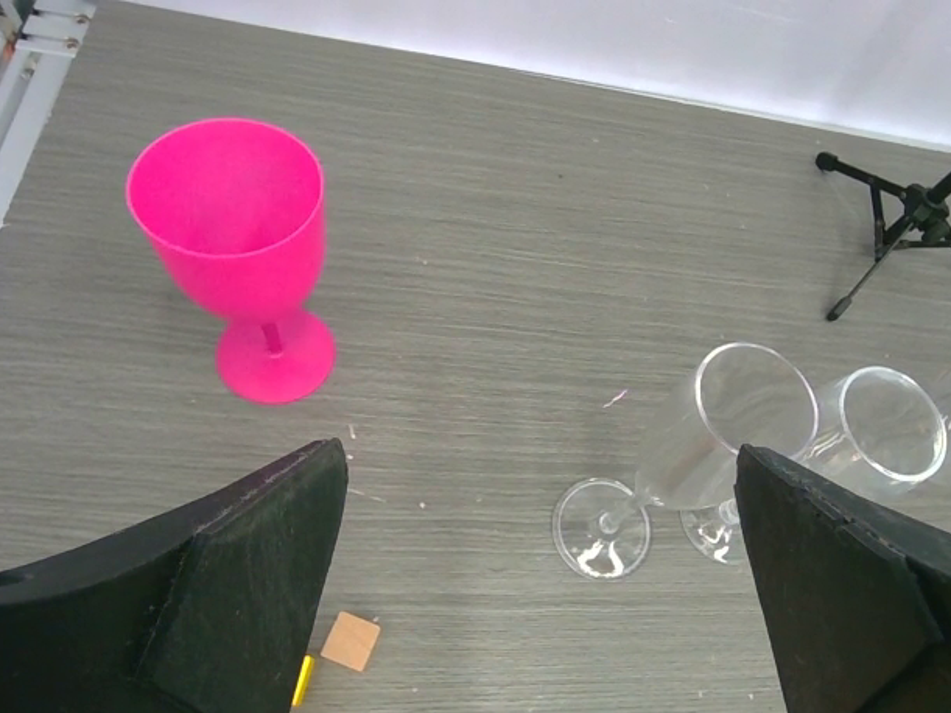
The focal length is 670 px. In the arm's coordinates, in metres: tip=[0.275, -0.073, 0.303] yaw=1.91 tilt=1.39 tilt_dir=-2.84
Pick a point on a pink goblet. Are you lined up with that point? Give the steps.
Pink goblet: at (223, 186)
Spot straight below the gripper: (430, 641)
Offset right in the picture ≈ -0.135 m
Offset up in the picture ≈ 0.198 m
Picture right, in the arm's axes = (cos(yaw), sin(yaw)) = (cos(1.91), sin(1.91)) = (-0.333, 0.943)
Picture up, in the arm's axes = (-sin(yaw), cos(yaw)) = (-0.943, -0.333)
Move = offset right × picture right + offset up × picture up = -0.135 × (-0.333, 0.943) + 0.198 × (-0.943, -0.333) = (-0.142, -0.193) m
New position = tip + move = (0.275, -0.073) + (-0.142, -0.193) = (0.133, -0.266) m
Distance to move = √((-0.142)² + (-0.193)²) = 0.240 m
Lined up (within 0.02 m)? 0.240 ≥ 0.02, so no
